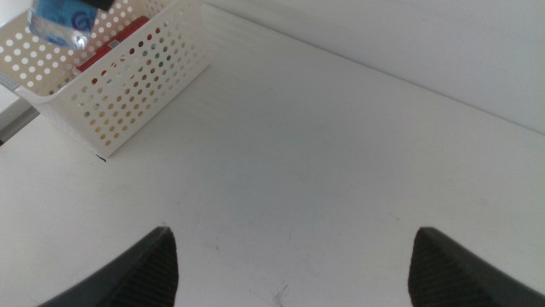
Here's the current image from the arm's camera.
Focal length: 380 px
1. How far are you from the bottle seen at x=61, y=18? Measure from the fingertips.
42.7 cm
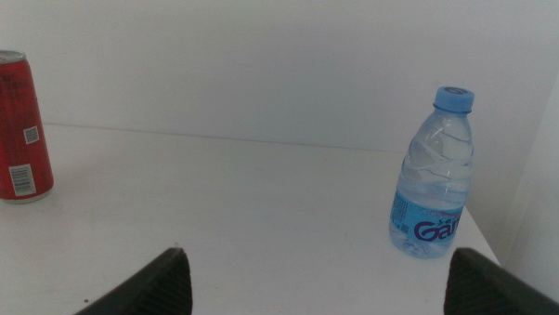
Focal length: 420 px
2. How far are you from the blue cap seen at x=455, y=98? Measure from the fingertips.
27.1 cm
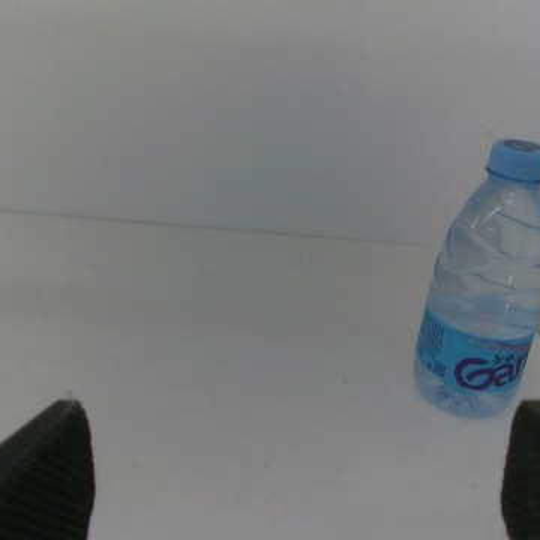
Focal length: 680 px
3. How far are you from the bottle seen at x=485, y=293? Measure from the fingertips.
28.1 cm
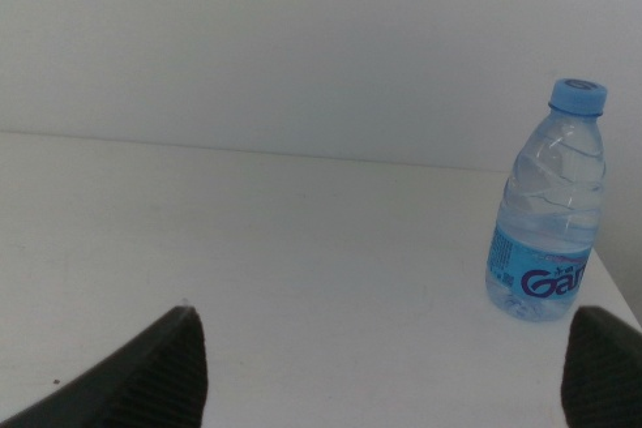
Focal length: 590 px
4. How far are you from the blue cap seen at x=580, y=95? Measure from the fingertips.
27.0 cm
